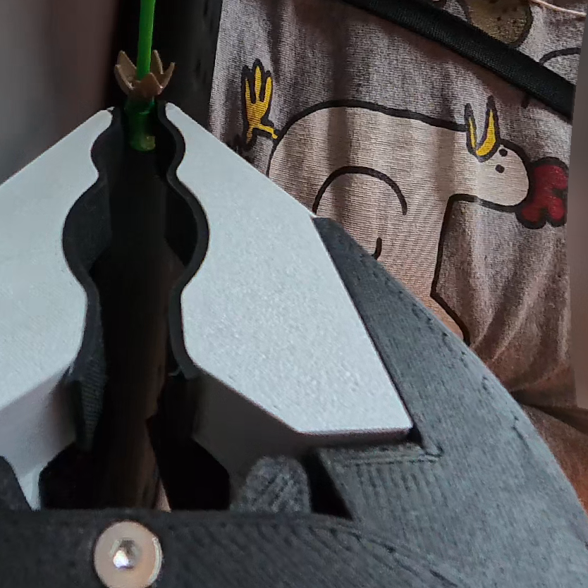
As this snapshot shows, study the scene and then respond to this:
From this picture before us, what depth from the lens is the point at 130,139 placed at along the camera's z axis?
133 mm

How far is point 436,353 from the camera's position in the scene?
0.08 metres

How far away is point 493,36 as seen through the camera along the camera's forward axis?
0.918ft

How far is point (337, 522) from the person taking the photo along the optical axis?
61 millimetres

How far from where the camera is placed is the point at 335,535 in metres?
0.06

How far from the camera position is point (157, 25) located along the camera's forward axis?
162 mm

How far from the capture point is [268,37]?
0.868 ft
